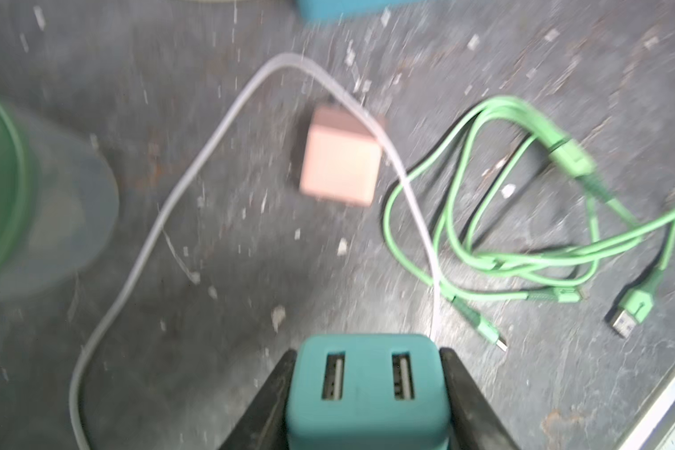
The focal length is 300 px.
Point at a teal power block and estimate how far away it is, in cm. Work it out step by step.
Pixel: (363, 434)
Opposite edges: (287, 407), (449, 407)
Span in the image = 449 − 287 = 162 px
Real span ≈ 3.9 cm
Distance from the camera = focal length × real span ÷ span in the image = 300 × 3.9 ÷ 162 = 7.2 cm
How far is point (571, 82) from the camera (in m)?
0.206
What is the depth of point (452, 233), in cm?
17.6
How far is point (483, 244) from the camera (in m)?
0.187
